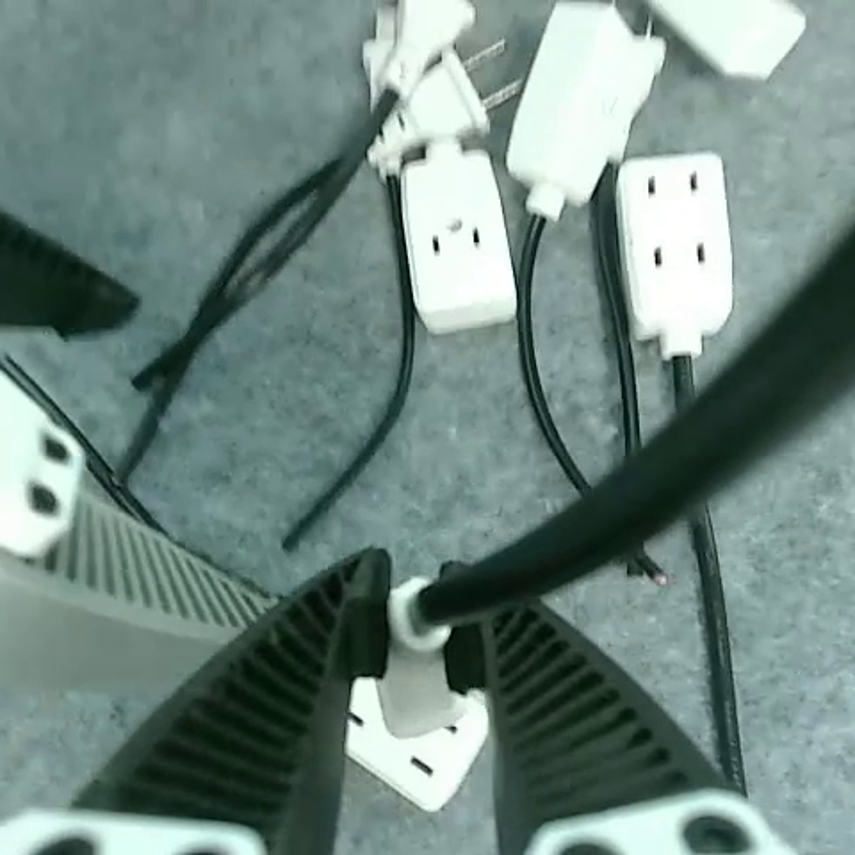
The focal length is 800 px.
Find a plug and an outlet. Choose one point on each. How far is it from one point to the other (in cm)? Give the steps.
Plug: pixel (672, 196), depth ≈ 23.3 cm
Outlet: pixel (426, 766), depth ≈ 20.6 cm
Difference across the image ≈ 16.9 cm
Depth difference = 23.3 - 20.6 = 2.7 cm
Total distance = √(difference across the image² + depth difference²) = √(16.9² + 2.7²) = 17.1 cm
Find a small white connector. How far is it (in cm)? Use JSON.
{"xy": [592, 75], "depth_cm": 23.0}
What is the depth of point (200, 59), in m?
0.281
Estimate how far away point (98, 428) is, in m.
0.255
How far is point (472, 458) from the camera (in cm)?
24.0
